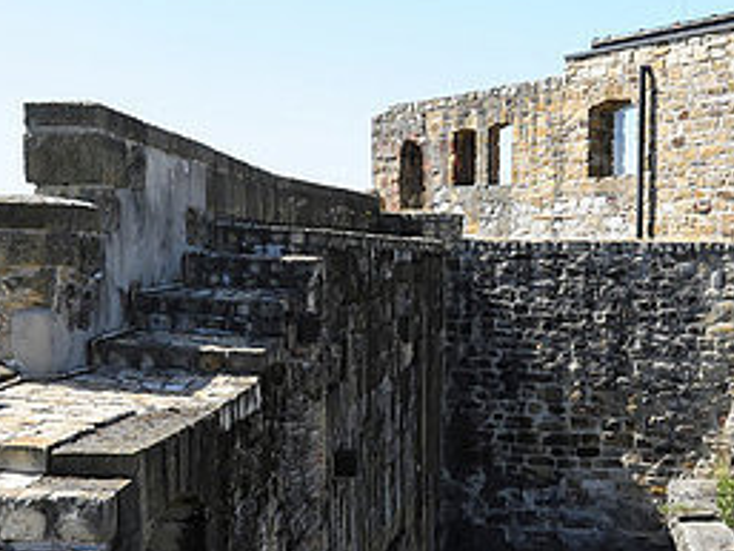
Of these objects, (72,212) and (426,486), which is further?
(426,486)

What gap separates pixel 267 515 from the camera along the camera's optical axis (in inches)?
223

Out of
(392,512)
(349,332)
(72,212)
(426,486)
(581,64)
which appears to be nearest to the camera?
(72,212)

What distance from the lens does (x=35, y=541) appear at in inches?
142

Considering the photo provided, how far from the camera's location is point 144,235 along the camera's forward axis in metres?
6.26

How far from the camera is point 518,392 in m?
11.9

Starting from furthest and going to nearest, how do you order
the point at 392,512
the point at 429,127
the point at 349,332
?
the point at 429,127 → the point at 392,512 → the point at 349,332

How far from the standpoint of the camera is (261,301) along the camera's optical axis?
6.07 meters

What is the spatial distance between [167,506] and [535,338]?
8.03 meters

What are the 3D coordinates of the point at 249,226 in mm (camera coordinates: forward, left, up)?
(7289, 778, 324)

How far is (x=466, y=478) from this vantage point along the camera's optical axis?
1205 centimetres

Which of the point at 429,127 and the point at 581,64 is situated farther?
the point at 429,127

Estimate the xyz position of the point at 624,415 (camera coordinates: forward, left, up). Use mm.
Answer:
(11568, -2833, -1542)

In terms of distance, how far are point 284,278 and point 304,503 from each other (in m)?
1.36

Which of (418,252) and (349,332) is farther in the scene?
(418,252)

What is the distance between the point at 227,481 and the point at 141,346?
3.48 ft

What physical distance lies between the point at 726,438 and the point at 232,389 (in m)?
7.59

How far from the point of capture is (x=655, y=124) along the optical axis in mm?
16025

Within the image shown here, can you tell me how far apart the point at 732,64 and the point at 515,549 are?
7722mm

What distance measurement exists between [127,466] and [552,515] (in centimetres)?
870

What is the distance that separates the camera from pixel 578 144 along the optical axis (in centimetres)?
1750

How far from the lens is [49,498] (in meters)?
3.61

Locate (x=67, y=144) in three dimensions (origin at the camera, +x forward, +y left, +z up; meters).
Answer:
(5.75, 1.56, 0.68)
